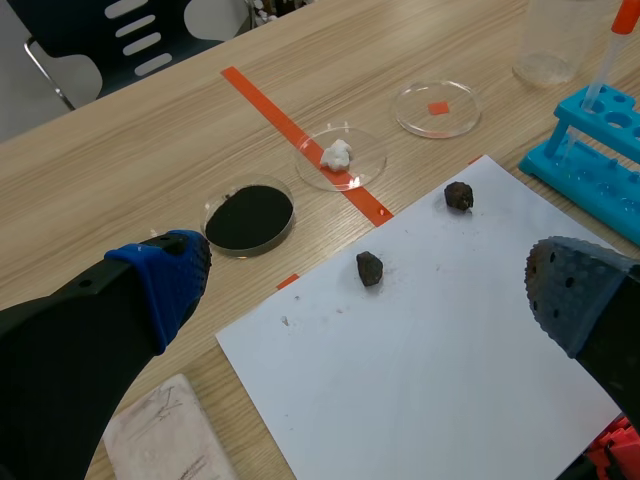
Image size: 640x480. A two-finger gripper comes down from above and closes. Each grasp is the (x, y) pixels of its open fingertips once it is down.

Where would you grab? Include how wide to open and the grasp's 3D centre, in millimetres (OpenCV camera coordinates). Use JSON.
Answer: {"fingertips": [[319, 151], [359, 166]], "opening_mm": 47, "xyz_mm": [16, -89, 394]}

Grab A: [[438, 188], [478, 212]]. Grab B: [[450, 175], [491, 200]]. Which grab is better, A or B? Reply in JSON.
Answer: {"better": "A", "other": "misses"}

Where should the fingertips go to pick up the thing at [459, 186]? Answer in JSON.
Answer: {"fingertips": [[437, 188], [479, 212]]}

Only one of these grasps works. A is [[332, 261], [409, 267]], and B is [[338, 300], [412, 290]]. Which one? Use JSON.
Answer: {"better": "A", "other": "misses"}

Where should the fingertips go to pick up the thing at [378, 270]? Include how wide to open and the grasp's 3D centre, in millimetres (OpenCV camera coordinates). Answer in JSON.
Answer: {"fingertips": [[345, 275], [395, 266]], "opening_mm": 41, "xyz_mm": [38, 19, 319]}

